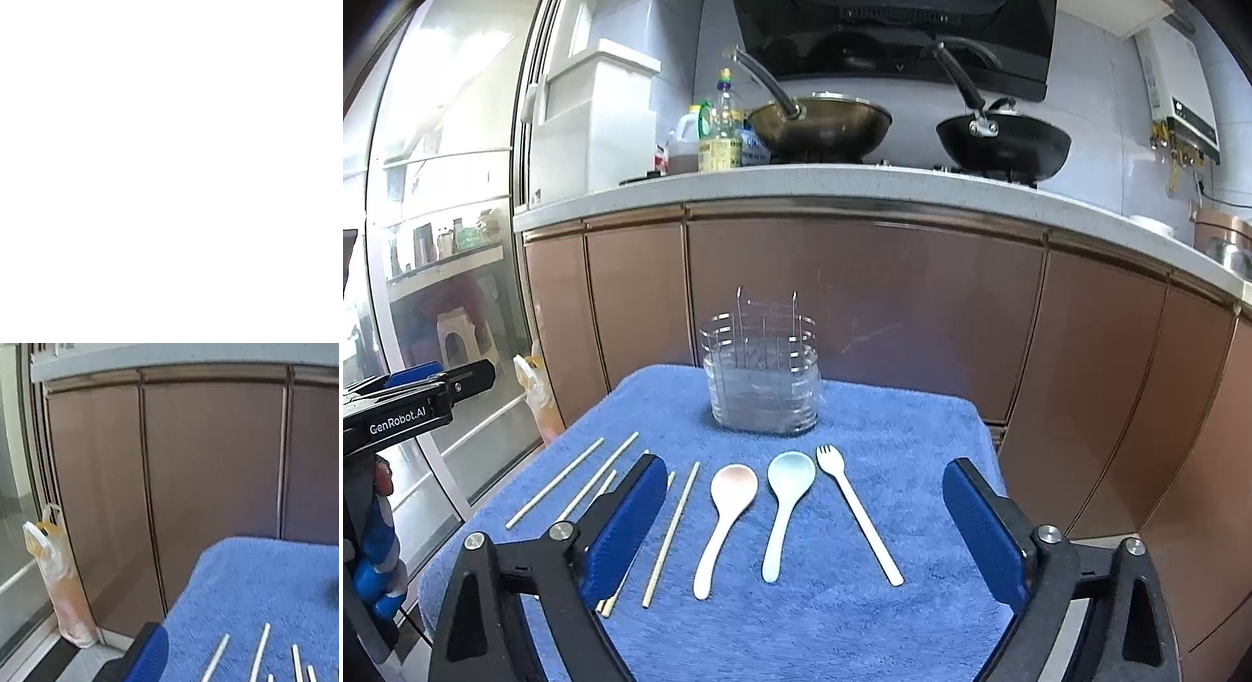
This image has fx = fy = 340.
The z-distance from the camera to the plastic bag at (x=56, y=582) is 90.2cm.
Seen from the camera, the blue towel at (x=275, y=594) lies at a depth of 42.9cm.
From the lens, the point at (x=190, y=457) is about 58.2cm away.
